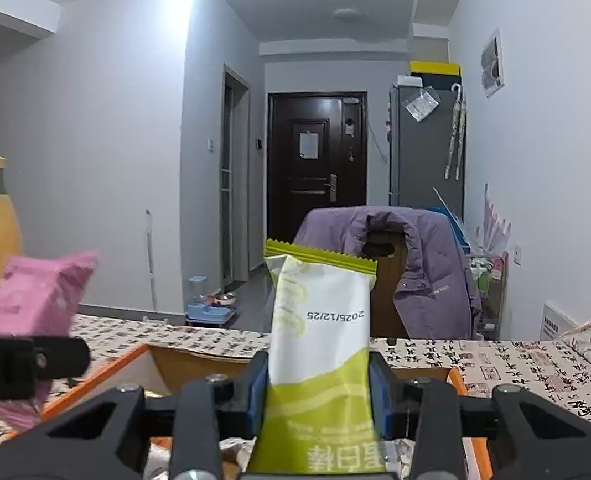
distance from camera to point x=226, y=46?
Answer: 134.9in
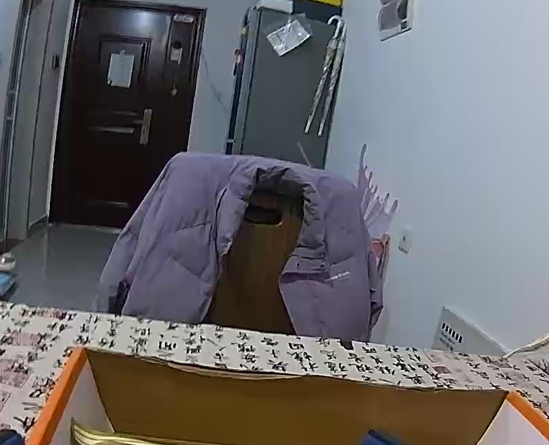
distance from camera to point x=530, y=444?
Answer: 12.8in
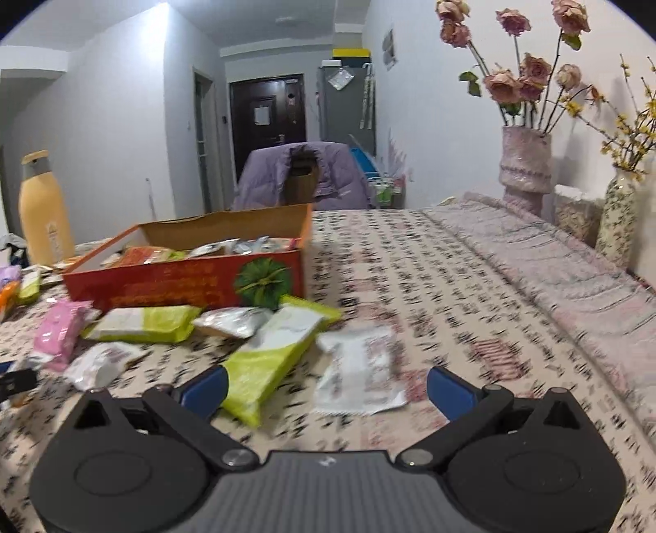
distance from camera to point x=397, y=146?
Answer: 80.7in
